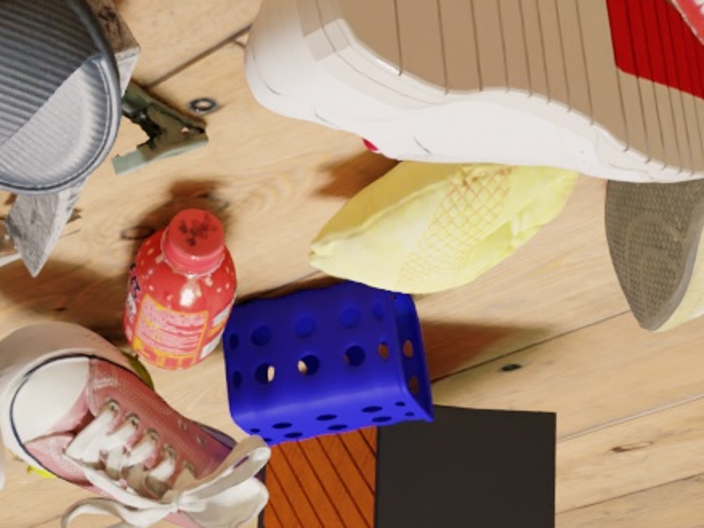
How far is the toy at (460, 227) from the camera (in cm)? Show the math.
Edges: (310, 261), (577, 176)
Actual size: about 15.2 cm
Apparent size = sqrt((577 - 310)^2 + (261 - 176)^2) = 280 px
Focal length: about 1470 px
Depth = focal length * actual size / apparent size = 1470 * 15.2 / 280 = 79.8 cm
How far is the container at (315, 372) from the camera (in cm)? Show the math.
Edges: (226, 375), (424, 345)
Actual size: about 12.8 cm
Apparent size = sqrt((424 - 226)^2 + (375 - 345)^2) = 200 px
Depth = focal length * actual size / apparent size = 1470 * 12.8 / 200 = 94.1 cm
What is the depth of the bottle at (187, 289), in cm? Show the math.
Edges: (197, 208), (170, 370)
Actual size: about 9.4 cm
Apparent size = sqrt((197 - 170)^2 + (370 - 208)^2) = 164 px
Depth = focal length * actual size / apparent size = 1470 * 9.4 / 164 = 84.3 cm
